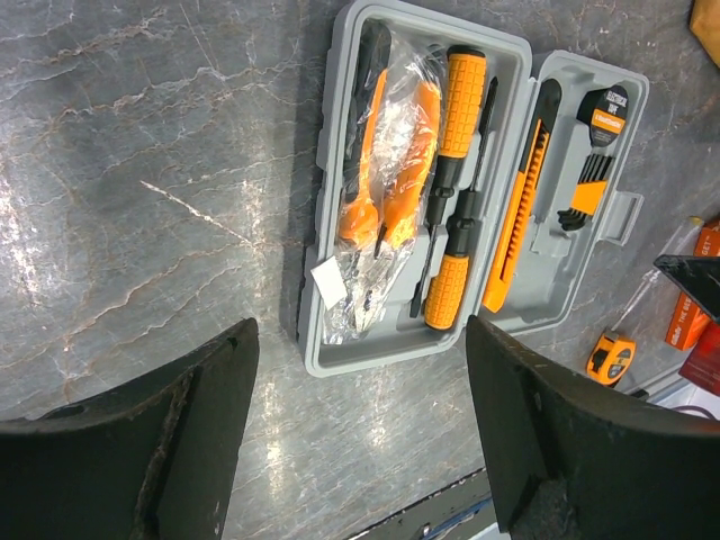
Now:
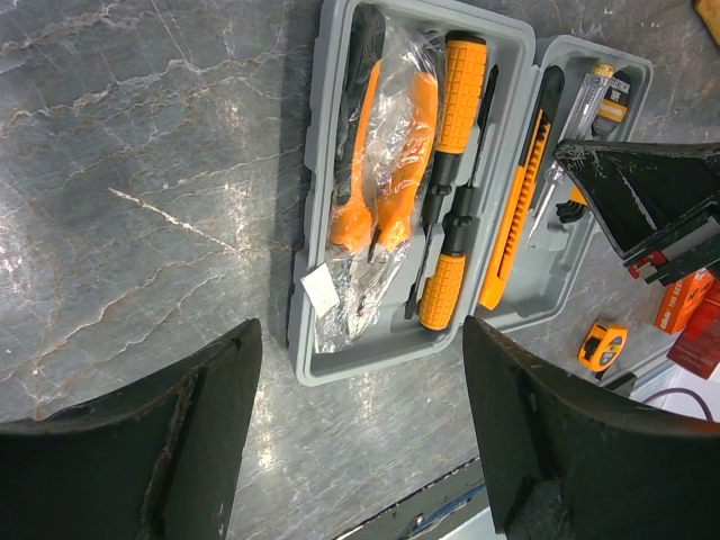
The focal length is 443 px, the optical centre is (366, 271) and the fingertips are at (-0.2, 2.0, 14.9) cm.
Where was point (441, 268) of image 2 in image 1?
[445, 268]
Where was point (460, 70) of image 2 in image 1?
[461, 80]
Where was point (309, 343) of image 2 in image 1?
[318, 334]
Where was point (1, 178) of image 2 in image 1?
[48, 168]
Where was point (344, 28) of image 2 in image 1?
[354, 39]
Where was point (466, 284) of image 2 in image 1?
[469, 284]
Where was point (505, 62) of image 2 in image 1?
[504, 74]
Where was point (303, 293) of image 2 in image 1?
[313, 284]
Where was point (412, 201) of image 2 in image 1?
[416, 201]
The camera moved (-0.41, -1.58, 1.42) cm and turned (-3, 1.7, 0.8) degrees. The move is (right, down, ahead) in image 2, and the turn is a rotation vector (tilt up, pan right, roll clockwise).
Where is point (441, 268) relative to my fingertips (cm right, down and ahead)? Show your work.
In image 1: (445, 268)
Lens distortion: small
With the camera's turn undone = (445, 268) rotated by (3, -1.7, -0.8) degrees = (431, 244)
Parallax in y = 244 - 268 = -24 px
Pixels from centre = 244 - 271 = -27 px
Depth = (focal length * move down - pixels from centre * move ahead) / parallax = (443 * (-1.58) - (-27) * 1.42) / (-24) = (-699.94 - (-38.34)) / (-24) = -661.6 / (-24) = 27.6 cm
Right of the camera = (x - centre x) * depth / focal length = (441 - 366) * 27.6 / 443 = 4.7 cm
Down from the camera = (y - centre y) * depth / focal length = (268 - 271) * 27.6 / 443 = -0.2 cm
Offset = (right, down, depth) - fingertips = (4.7, -0.2, 27.6) - (-0.2, 2.0, 14.9) = (4.9, -2.2, 12.7) cm
Would the fingertips close on that exact spot? no
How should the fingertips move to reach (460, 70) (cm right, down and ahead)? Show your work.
In image 1: (461, 80)
Lens distortion: small
With the camera's turn undone = (461, 80) rotated by (3, -1.7, -0.8) degrees = (447, 52)
Parallax in y = 52 - 70 = -18 px
Pixels from centre = 52 - 271 = -219 px
Depth = (focal length * move down - pixels from centre * move ahead) / parallax = (443 * (-1.58) - (-219) * 1.42) / (-18) = (-699.94 - (-310.98)) / (-18) = -388.96 / (-18) = 21.6 cm
Right of the camera = (x - centre x) * depth / focal length = (460 - 366) * 21.6 / 443 = 4.6 cm
Down from the camera = (y - centre y) * depth / focal length = (70 - 271) * 21.6 / 443 = -9.8 cm
Offset = (right, down, depth) - fingertips = (4.6, -9.8, 21.6) - (-0.2, 2.0, 14.9) = (4.8, -11.8, 6.7) cm
Would the fingertips close on that exact spot? no
